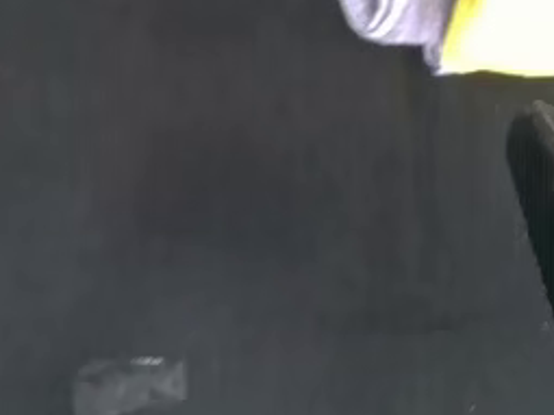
Pixel column 350, row 372 is at a depth of 398 mm.
Relative to the camera, pixel column 227, row 307 sits at a depth of 366 mm.
The actual distance between pixel column 105, row 370 and pixel column 140, row 337 is close to 25 mm.
Pixel column 140, row 337 lies at roughly 356 mm from the camera.
The camera is separated from pixel column 329, row 290 by 381 mm.
